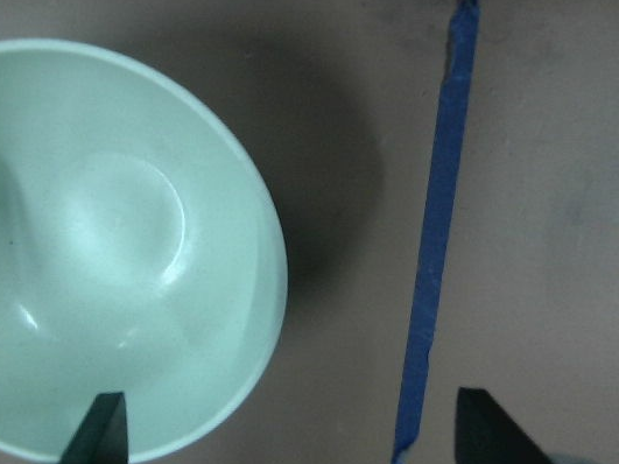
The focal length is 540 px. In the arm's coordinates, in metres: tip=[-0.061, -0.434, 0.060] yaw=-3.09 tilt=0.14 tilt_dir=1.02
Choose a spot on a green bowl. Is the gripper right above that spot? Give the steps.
Green bowl: at (70, 244)
Spot straight below the gripper: (289, 320)
Error right in the picture ≈ -0.083 m
Error up in the picture ≈ 0.034 m
Picture right, in the arm's axes = (cos(yaw), sin(yaw)) = (cos(-3.09), sin(-3.09)) = (-0.999, -0.052)
Picture up, in the arm's axes = (-sin(yaw), cos(yaw)) = (0.052, -0.999)
Move = error right × picture right + error up × picture up = -0.083 × (-0.999, -0.052) + 0.034 × (0.052, -0.999) = (0.085, -0.030) m
New position = tip + move = (-0.061, -0.434) + (0.085, -0.030) = (0.024, -0.464) m
Length of the move = √(0.085² + (-0.030)²) = 0.090 m
Lined up (within 0.02 m)? 0.090 ≥ 0.02, so no
